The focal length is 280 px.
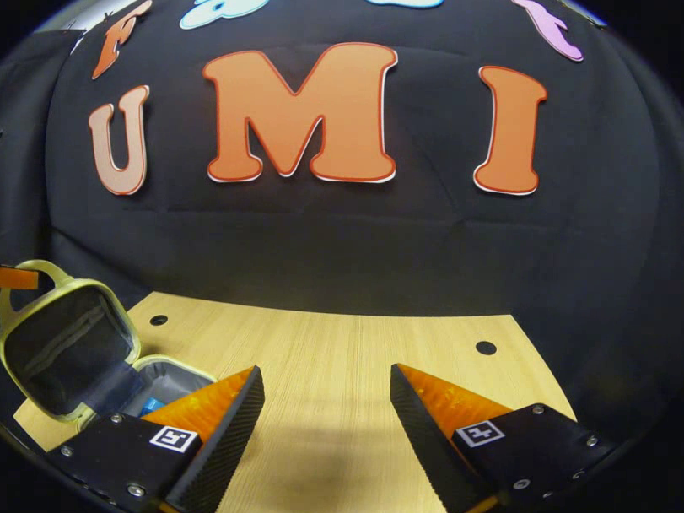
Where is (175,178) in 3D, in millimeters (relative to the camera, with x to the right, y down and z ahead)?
(-375, -202, 509)

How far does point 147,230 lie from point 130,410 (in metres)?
0.517

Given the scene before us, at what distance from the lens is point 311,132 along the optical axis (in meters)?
0.445

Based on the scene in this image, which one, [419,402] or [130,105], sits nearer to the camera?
[419,402]

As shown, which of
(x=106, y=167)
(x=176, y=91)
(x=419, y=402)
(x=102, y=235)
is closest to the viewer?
(x=419, y=402)

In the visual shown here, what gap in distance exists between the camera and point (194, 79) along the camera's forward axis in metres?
0.383

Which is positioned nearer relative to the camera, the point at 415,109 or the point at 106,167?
the point at 415,109

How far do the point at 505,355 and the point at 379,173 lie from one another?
564mm

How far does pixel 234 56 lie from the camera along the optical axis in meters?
0.359

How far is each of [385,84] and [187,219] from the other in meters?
0.543

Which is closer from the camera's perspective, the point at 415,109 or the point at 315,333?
the point at 415,109

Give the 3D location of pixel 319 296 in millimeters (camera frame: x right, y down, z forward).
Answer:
(-56, 115, 677)

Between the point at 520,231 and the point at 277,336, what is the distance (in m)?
0.645

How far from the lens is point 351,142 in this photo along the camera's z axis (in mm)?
455

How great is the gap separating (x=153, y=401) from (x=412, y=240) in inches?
25.30

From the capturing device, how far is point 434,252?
579mm

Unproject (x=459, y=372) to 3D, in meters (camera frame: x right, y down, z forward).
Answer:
(0.263, 0.287, 0.509)

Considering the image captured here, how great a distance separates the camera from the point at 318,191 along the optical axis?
518 millimetres

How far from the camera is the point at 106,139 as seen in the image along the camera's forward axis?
440 mm

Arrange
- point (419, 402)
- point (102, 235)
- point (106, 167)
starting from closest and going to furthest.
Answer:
point (419, 402) → point (106, 167) → point (102, 235)

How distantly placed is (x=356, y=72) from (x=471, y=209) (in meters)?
0.378

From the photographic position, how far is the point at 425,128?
1.420ft

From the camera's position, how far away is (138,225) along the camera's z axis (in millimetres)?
582
